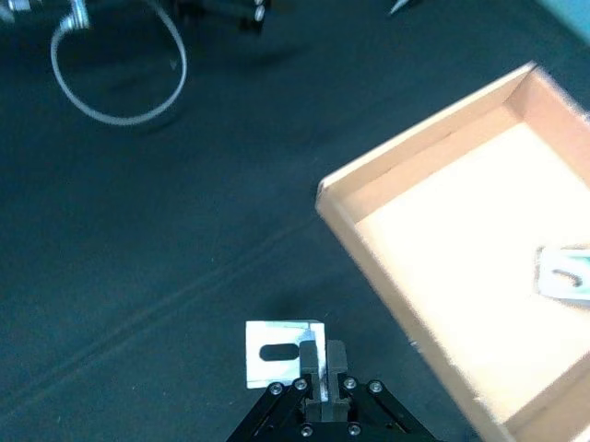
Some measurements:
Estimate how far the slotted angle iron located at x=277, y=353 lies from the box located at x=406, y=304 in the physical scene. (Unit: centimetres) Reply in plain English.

Estimated: 8.8 centimetres.

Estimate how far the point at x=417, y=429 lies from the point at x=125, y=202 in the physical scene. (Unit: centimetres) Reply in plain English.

Estimated: 23.5 centimetres.

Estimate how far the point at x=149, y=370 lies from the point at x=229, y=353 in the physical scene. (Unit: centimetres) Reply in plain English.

Estimated: 5.0 centimetres.

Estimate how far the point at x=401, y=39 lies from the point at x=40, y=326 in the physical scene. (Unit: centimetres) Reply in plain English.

Estimated: 37.0 centimetres.

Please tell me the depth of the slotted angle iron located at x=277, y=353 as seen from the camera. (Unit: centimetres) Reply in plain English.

I'd say 16.6 centimetres.

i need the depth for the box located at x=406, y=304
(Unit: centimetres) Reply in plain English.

The depth is 21.3 centimetres.

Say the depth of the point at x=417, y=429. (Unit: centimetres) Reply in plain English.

11.1 centimetres.

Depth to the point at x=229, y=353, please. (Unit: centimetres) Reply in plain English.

The camera is 23.1 centimetres from the point at x=229, y=353.

